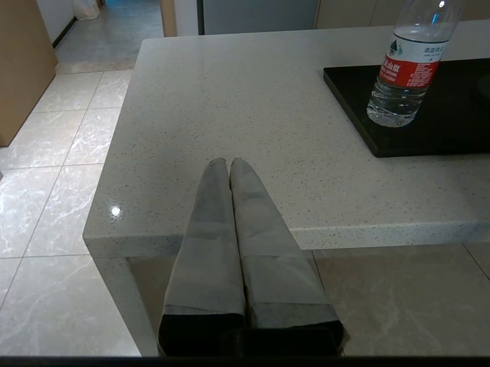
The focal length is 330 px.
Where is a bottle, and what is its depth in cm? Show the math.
Pixel: (429, 17)
Opposite edges: (388, 49), (436, 68)
Apparent size = sqrt((436 - 388)^2 + (68 - 49)^2) = 52 px
Physical size ≈ 6.3 cm
Depth = focal length * physical size / apparent size = 330 * 6.3 / 52 = 40.0 cm
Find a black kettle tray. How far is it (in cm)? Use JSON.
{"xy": [454, 128], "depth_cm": 47.5}
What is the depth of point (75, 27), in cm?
375.3
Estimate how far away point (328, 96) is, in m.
0.566
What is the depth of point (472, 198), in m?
0.382
